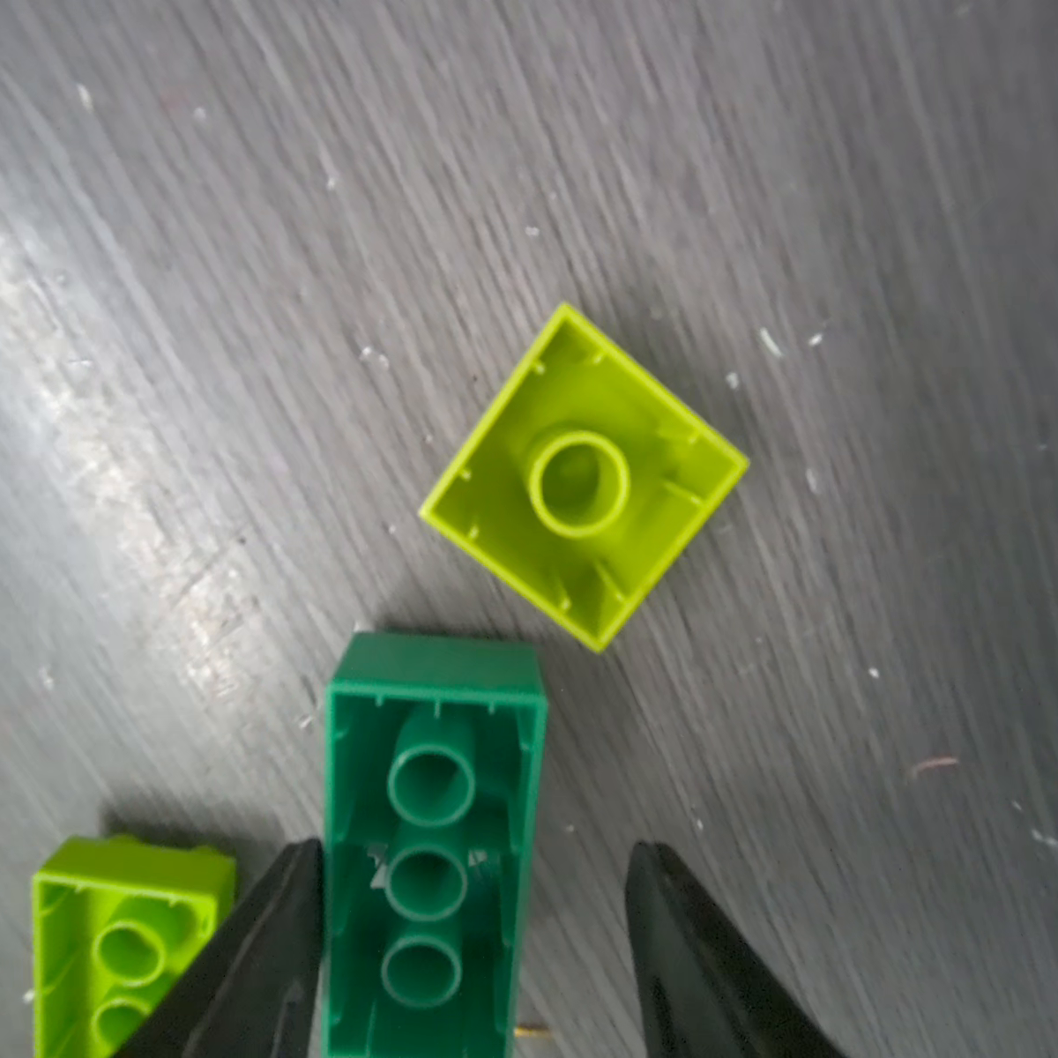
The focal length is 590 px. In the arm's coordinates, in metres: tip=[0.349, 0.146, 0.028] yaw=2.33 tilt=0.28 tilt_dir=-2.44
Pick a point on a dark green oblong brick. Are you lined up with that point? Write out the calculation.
Dark green oblong brick: at (427, 869)
Where the gripper would land: (494, 871)
Offset right in the image: about -0.011 m
Offset up in the image: about 0.000 m
Image right, in the arm's axes = (cos(yaw), sin(yaw)) = (cos(2.33), sin(2.33)) = (-0.688, 0.725)
Image up, in the arm's axes = (-sin(yaw), cos(yaw)) = (-0.725, -0.688)
Move = offset right * image right + offset up * image up = -0.011 * (-0.688, 0.725) + 0.000 * (-0.725, -0.688) = (0.008, -0.008) m
Target = tip + move = (0.349, 0.146) + (0.008, -0.008) = (0.357, 0.138) m
Distance to move = sqrt(0.008^2 + (-0.008)^2) = 0.011 m
Lined up (within 0.02 m)? 0.011 < 0.02, so yes
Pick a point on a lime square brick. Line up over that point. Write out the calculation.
Lime square brick: at (584, 477)
Where the gripper would land: (494, 871)
Offset right in the image: about 0.013 m
Offset up in the image: about 0.058 m
Image right, in the arm's axes = (cos(yaw), sin(yaw)) = (cos(2.33), sin(2.33)) = (-0.688, 0.725)
Image up, in the arm's axes = (-sin(yaw), cos(yaw)) = (-0.725, -0.688)
Move = offset right * image right + offset up * image up = 0.013 * (-0.688, 0.725) + 0.058 * (-0.725, -0.688) = (-0.051, -0.030) m
Target = tip + move = (0.349, 0.146) + (-0.051, -0.030) = (0.298, 0.116) m
Distance to move = sqrt((-0.051)^2 + (-0.030)^2) = 0.059 m
Lined up before moving (within 0.02 m)? 0.059 >= 0.02, so no
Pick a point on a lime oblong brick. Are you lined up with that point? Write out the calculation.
Lime oblong brick: at (121, 942)
Where the gripper would land: (494, 871)
Offset right in the image: about -0.069 m
Offset up in the image: about -0.024 m
Image right, in the arm's axes = (cos(yaw), sin(yaw)) = (cos(2.33), sin(2.33)) = (-0.688, 0.725)
Image up, in the arm's axes = (-sin(yaw), cos(yaw)) = (-0.725, -0.688)
Move = offset right * image right + offset up * image up = -0.069 * (-0.688, 0.725) + (-0.024) * (-0.725, -0.688) = (0.065, -0.034) m
Target = tip + move = (0.349, 0.146) + (0.065, -0.034) = (0.414, 0.112) m
Distance to move = sqrt(0.065^2 + (-0.034)^2) = 0.073 m
Lined up (within 0.02 m)? 0.073 >= 0.02, so no
